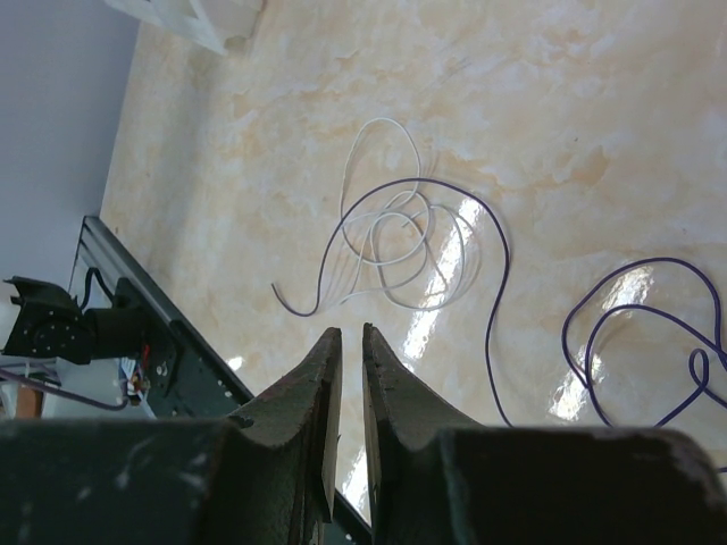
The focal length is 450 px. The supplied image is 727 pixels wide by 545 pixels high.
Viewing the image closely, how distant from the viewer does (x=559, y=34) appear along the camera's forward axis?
245mm

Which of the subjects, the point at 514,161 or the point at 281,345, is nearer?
the point at 514,161

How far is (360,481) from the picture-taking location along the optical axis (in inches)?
12.89

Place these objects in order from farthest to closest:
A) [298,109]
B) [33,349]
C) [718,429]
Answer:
1. [33,349]
2. [298,109]
3. [718,429]

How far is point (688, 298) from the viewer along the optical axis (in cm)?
20.2

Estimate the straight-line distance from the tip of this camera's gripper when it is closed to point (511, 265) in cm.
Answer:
14.4

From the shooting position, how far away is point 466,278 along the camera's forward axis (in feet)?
0.910

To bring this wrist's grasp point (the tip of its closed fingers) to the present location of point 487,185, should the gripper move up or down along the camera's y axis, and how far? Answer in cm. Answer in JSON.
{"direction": "up", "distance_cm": 7.5}

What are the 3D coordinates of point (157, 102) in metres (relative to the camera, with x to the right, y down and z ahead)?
(-0.273, -0.230, 0.585)

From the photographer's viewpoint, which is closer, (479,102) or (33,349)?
(479,102)

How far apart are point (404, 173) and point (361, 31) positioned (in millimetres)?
127

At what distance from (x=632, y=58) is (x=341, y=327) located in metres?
0.247

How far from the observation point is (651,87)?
0.215 m

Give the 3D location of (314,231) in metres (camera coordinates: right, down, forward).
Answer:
(-0.041, -0.038, 0.372)

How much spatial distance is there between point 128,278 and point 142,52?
32.2 centimetres

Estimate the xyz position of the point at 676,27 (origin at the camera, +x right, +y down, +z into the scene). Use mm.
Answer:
(149, -118, 209)

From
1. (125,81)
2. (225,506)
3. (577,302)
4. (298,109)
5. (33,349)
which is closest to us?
(225,506)

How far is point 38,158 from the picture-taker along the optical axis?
0.666 meters

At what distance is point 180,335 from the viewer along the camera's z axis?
19.91 inches

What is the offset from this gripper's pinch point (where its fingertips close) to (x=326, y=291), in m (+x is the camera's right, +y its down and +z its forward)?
(-0.026, -0.008, 0.209)

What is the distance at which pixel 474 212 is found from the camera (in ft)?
0.904

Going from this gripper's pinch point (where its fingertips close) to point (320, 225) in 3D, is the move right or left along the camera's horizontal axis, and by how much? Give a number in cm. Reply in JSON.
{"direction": "left", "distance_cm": 3.1}

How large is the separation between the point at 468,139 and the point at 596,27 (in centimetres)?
8.7

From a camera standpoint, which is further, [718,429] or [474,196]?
[474,196]

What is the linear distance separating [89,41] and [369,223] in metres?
0.589

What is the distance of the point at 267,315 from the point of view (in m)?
0.408
